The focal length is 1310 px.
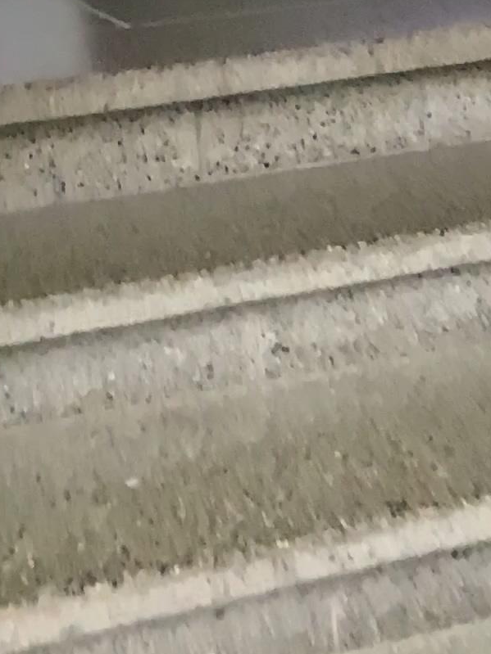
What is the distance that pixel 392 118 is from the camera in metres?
1.74

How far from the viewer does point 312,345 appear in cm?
149

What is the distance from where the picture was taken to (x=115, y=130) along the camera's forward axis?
167 cm

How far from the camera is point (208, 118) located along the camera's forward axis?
170cm

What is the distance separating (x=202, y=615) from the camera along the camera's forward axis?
124cm

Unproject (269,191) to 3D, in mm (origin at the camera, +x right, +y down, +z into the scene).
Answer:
(30, -170, 1651)

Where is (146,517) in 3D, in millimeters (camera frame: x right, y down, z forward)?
(-92, 179, 1275)

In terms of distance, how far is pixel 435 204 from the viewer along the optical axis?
1596 millimetres

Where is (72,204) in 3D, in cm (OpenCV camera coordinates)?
(-22, -15, 167)

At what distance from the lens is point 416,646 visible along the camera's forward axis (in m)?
1.29

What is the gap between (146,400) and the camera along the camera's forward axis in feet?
4.85

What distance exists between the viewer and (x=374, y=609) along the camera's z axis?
1285 mm
